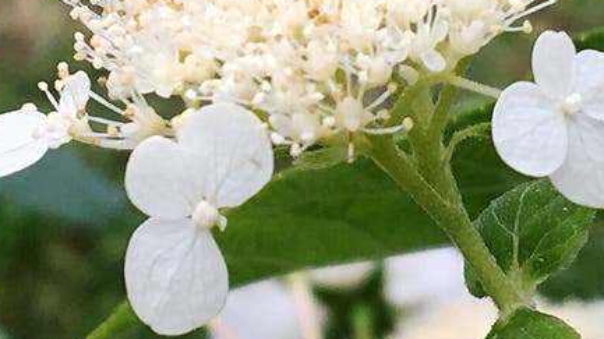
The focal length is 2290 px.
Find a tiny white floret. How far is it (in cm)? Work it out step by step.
Position in the image: (189, 212)
Edges: (155, 329), (225, 103)
Size in the image = √((225 − 155)² + (329 − 103)²) = 237 px
True size ≈ 1.4 cm
Distance = focal length × true size ÷ size in the image = 2290 × 1.4 ÷ 237 = 13.5 cm
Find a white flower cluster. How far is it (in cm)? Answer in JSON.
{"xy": [341, 21], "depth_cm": 14.8}
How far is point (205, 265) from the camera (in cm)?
14.0
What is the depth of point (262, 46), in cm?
14.7
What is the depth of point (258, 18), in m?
0.148
